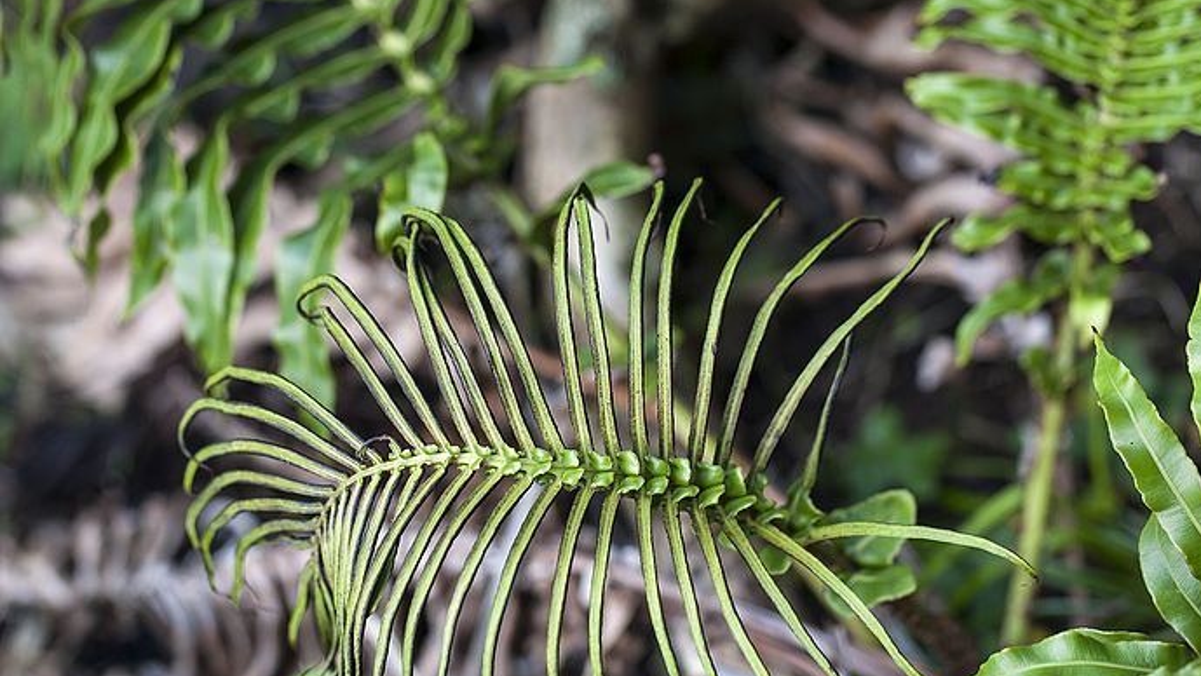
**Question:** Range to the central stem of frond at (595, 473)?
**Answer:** Close to 0.665m.

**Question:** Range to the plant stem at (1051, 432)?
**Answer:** Close to 0.849m.

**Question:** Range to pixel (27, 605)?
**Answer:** Close to 1.138m.

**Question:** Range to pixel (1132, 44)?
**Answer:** Close to 0.790m.

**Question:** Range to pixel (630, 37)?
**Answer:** Close to 1.071m.

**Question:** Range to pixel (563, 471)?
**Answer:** Close to 0.662m.

